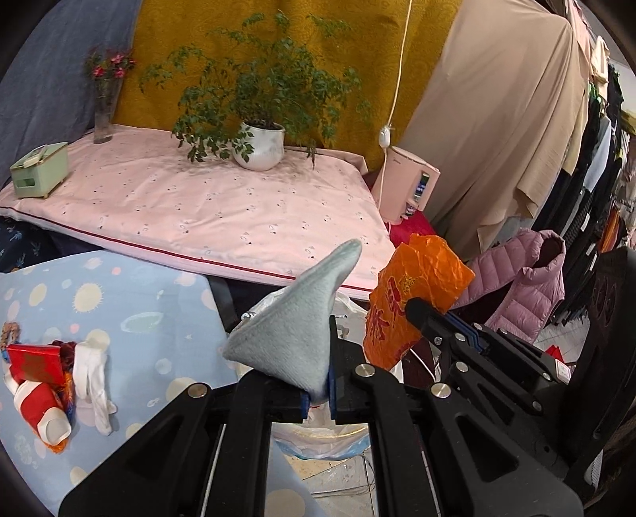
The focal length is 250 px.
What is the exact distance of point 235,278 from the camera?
0.401 meters

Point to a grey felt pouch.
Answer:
[294,330]

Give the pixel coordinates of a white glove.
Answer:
(93, 377)

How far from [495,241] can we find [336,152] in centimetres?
76.2

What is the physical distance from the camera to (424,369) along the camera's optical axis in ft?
2.272

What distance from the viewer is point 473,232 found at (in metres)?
0.910

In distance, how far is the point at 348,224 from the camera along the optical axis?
2.013ft

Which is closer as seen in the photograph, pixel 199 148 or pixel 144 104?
pixel 199 148

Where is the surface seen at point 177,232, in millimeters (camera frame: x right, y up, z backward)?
(-261, 48, -399)

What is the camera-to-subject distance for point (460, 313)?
778 mm

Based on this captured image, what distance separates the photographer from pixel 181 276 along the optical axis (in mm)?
373

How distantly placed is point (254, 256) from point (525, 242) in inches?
32.12

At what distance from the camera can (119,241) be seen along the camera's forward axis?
343 mm

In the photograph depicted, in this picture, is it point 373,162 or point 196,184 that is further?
point 373,162

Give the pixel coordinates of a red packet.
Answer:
[35, 361]

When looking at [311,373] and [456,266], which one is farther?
[456,266]

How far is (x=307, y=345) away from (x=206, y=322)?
0.302 metres

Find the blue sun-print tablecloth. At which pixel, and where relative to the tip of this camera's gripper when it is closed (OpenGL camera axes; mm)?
(131, 302), offset (-296, -35, -169)

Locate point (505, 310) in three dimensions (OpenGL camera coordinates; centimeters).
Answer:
(58.3, -16.2, -58.9)

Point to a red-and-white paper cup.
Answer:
(39, 410)

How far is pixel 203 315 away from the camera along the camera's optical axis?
0.336m

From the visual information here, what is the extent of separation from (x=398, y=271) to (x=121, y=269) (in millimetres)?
443
